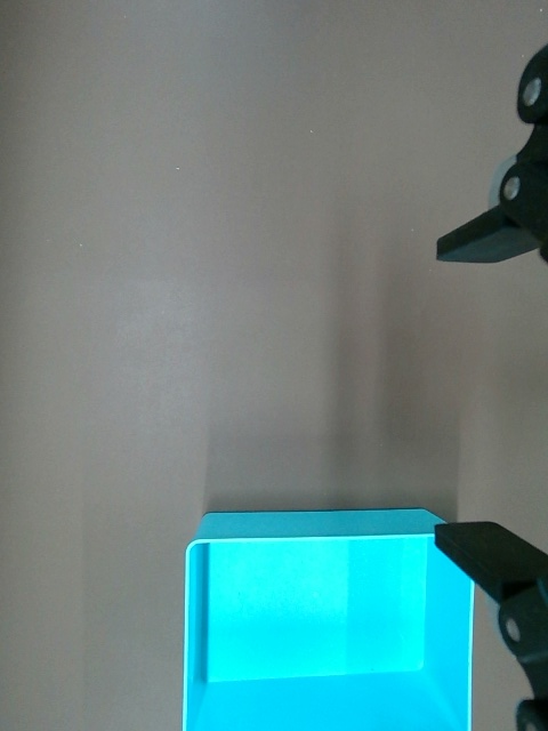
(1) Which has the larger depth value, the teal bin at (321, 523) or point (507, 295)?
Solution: Point (507, 295)
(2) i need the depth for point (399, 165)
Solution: 57.7 centimetres
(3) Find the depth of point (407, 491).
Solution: 59.1 centimetres
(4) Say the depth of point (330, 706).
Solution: 53.6 centimetres
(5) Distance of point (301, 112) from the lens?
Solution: 56.1 centimetres
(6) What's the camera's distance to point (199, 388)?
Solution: 55.7 centimetres
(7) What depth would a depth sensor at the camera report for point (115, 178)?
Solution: 53.9 centimetres
